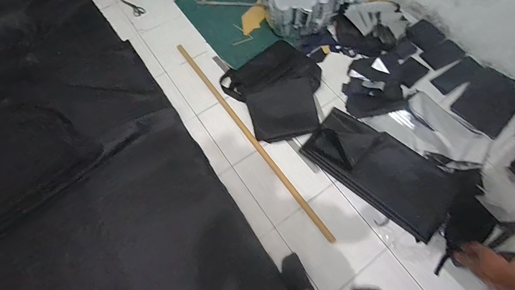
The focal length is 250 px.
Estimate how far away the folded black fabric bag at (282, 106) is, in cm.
154.7
